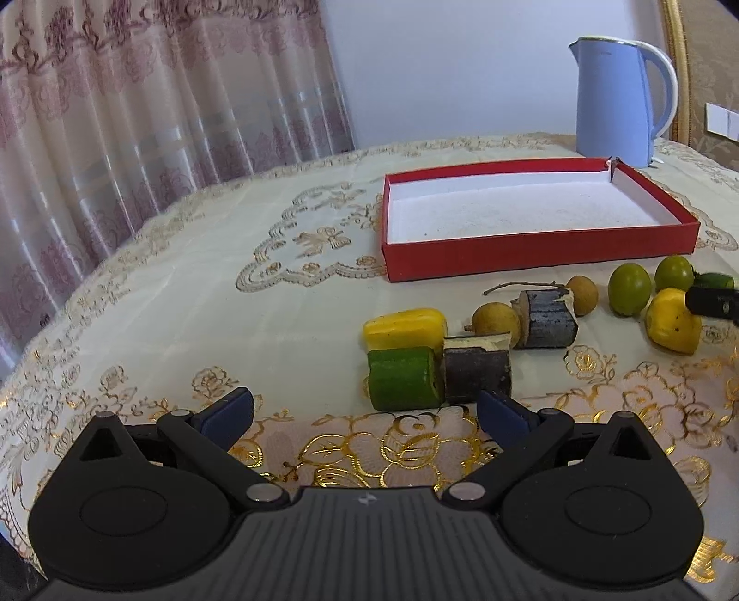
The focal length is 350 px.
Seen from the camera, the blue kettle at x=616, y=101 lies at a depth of 15 in.
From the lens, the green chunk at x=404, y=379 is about 6 in away.
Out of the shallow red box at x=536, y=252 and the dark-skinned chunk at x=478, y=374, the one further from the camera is the shallow red box.
